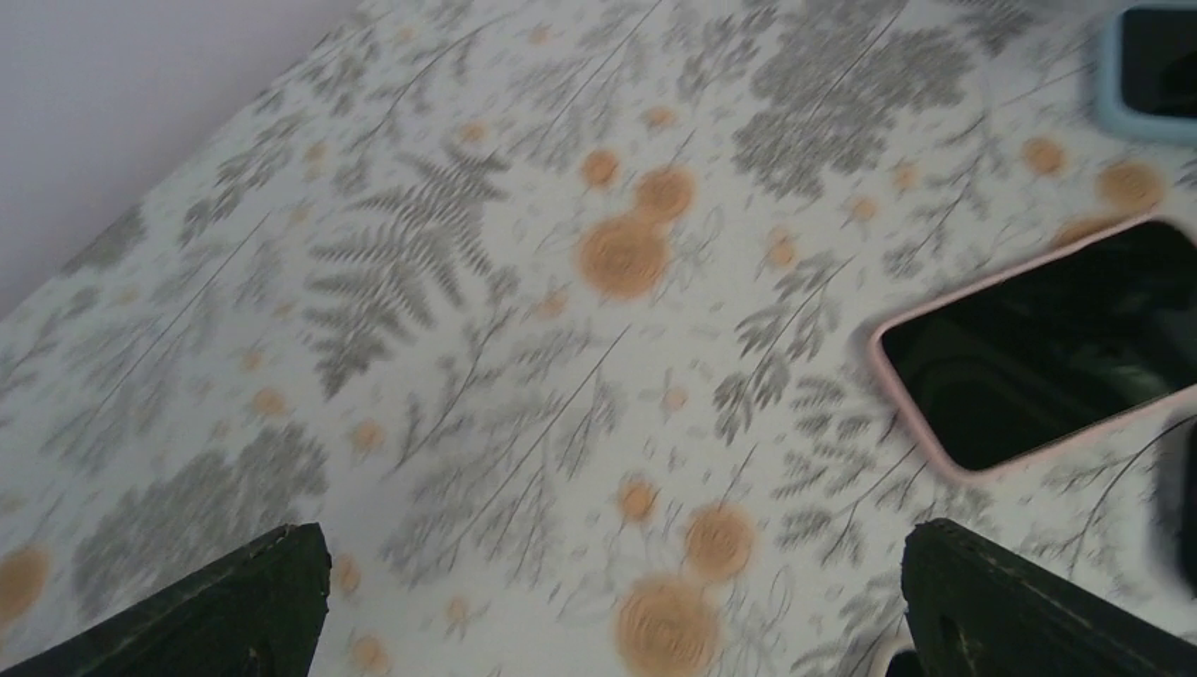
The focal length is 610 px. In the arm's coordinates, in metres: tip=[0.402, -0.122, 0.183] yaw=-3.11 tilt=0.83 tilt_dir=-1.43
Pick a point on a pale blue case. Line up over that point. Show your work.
Pale blue case: pixel (1128, 123)
Spot straight below the gripper: (666, 576)
Error right in the picture ≈ 0.231 m
Error up in the picture ≈ 0.198 m
Picture right, in the arm's axes = (cos(yaw), sin(yaw)) = (cos(-3.11), sin(-3.11)) = (-1.000, -0.032)
Picture up, in the arm's axes = (-sin(yaw), cos(yaw)) = (0.032, -1.000)
Move = error right × picture right + error up × picture up = 0.231 × (-1.000, -0.032) + 0.198 × (0.032, -1.000) = (-0.225, -0.205) m
New position = tip + move = (0.402, -0.122) + (-0.225, -0.205) = (0.177, -0.327) m
Length of the move = √((-0.225)² + (-0.205)²) = 0.304 m
Lined up before moving (within 0.02 m)? 0.304 ≥ 0.02, so no
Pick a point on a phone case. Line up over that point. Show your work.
Phone case: pixel (945, 466)
Spot straight below the gripper: (666, 576)
Error right in the picture ≈ 0.114 m
Error up in the picture ≈ 0.039 m
Picture right, in the arm's axes = (cos(yaw), sin(yaw)) = (cos(-3.11), sin(-3.11)) = (-1.000, -0.032)
Picture up, in the arm's axes = (-sin(yaw), cos(yaw)) = (0.032, -1.000)
Move = error right × picture right + error up × picture up = 0.114 × (-1.000, -0.032) + 0.039 × (0.032, -1.000) = (-0.113, -0.043) m
New position = tip + move = (0.402, -0.122) + (-0.113, -0.043) = (0.289, -0.165) m
Length of the move = √((-0.113)² + (-0.043)²) = 0.121 m
Lined up before moving (within 0.02 m)? 0.121 ≥ 0.02, so no
